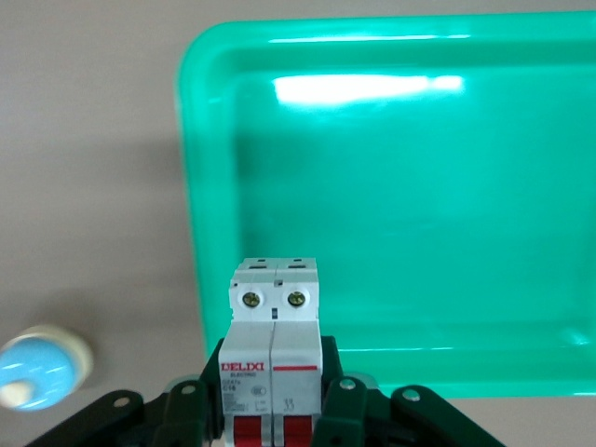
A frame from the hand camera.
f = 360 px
Quick one: depth of the circuit breaker at column 273, row 359?
A) 0.125 m B) 0.466 m C) 0.897 m D) 0.242 m
A)
What is the depth value of the spot at column 121, row 185?
A) 1.813 m B) 0.497 m C) 0.949 m D) 0.260 m
D)
What distance is there between the circuit breaker at column 273, row 359 and the spot at column 540, row 115?
A) 0.080 m B) 0.139 m C) 0.242 m
C)
0.1 m: is the spot at column 171, row 237 farther than that from the camera?
A) Yes B) No
A)
What depth does the camera see the spot at column 461, row 271 at?
A) 0.412 m B) 0.277 m
B)
please estimate depth for the spot at column 532, row 378
A) 0.546 m B) 0.274 m
B)
Quick one: depth of the spot at column 121, row 22?
A) 0.229 m B) 0.110 m
A)
